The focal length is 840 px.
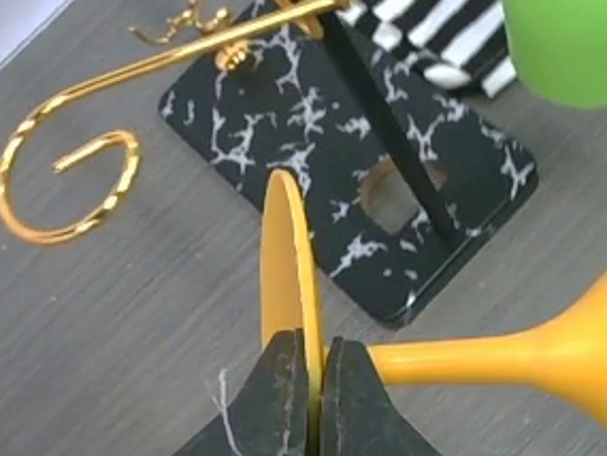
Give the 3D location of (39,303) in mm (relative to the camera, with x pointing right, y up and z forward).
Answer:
(-197, -57, 625)

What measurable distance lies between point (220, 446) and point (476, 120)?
1.514ft

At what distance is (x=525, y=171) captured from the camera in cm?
50.2

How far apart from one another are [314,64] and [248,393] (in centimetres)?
50.1

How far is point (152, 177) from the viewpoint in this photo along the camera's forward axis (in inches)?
24.83

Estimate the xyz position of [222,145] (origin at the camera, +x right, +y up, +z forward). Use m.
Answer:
(-0.057, 0.057, 0.594)

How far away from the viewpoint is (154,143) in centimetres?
64.3

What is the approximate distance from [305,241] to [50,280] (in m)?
0.518

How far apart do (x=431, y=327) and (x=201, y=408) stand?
0.159 meters

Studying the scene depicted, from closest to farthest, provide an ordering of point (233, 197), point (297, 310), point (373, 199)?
1. point (297, 310)
2. point (373, 199)
3. point (233, 197)

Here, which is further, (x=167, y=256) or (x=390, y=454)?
(x=167, y=256)

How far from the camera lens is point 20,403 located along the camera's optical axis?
0.597 m

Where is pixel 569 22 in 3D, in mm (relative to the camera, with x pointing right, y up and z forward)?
(110, 84, 343)

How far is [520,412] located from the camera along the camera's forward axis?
1.536ft

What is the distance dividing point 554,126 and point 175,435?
314mm

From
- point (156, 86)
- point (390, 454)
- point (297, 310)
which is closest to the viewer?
point (390, 454)

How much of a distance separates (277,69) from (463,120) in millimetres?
146

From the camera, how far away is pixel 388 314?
0.501 m

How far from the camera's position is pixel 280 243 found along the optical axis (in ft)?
0.536

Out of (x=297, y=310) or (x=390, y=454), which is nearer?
(x=390, y=454)

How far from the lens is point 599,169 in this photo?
506 mm

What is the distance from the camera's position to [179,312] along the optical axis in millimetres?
577
